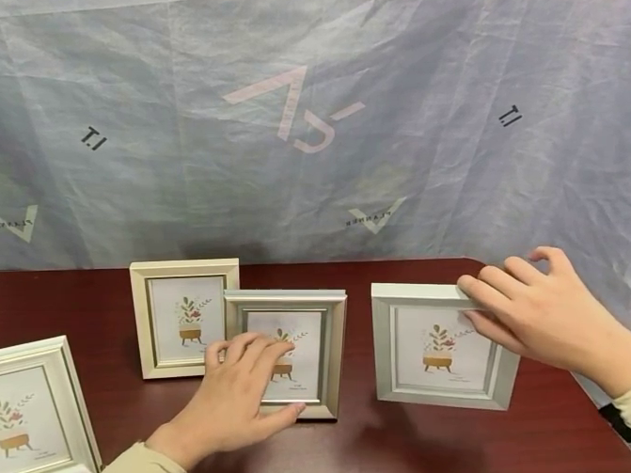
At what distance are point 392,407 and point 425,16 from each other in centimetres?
57.0

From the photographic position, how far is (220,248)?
81.7 cm

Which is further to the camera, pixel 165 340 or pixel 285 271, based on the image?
pixel 285 271

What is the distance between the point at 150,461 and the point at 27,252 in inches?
23.14

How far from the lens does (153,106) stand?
0.566 meters

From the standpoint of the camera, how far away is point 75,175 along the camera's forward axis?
0.635 meters

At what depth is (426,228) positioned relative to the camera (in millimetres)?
879

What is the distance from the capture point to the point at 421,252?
93.4 centimetres

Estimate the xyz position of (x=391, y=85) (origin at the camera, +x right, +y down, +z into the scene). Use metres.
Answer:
(0.104, -0.233, 0.624)

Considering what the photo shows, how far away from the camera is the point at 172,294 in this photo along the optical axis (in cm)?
59.4

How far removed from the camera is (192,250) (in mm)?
801

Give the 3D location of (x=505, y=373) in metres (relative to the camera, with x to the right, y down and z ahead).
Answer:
(0.193, 0.156, 0.490)

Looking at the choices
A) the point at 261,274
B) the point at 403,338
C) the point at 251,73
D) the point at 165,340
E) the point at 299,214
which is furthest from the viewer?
the point at 261,274

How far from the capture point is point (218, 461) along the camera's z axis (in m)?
0.560

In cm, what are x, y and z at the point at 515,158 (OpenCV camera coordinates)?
(32.8, -14.5, 77.2)

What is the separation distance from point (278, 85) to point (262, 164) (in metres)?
0.141

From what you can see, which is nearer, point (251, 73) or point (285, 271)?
point (251, 73)

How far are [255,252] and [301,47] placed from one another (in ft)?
1.397

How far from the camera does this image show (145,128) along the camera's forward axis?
59.0cm

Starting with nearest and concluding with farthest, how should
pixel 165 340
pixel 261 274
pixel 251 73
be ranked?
pixel 251 73
pixel 165 340
pixel 261 274

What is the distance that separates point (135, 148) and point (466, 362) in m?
0.520

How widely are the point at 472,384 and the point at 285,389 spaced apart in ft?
0.749

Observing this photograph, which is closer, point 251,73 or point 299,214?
point 251,73
